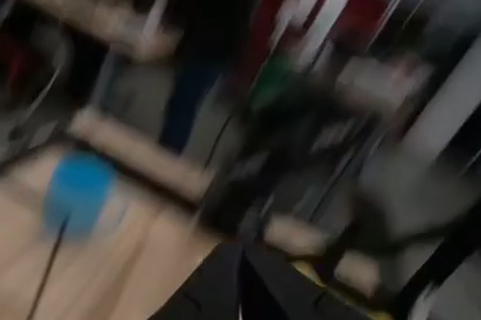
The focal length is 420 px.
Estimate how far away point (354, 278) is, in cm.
84.3
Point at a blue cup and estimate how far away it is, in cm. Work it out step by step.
Location: (81, 182)
Endpoints: (66, 235), (90, 156)
Span in pixels = sqrt((90 - 66)^2 + (235 - 156)^2) = 83 px
Real span: about 12.5 cm
Distance = focal length * real span / span in pixels = 420 * 12.5 / 83 = 63.3 cm
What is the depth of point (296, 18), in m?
2.614
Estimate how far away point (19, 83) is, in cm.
267.7
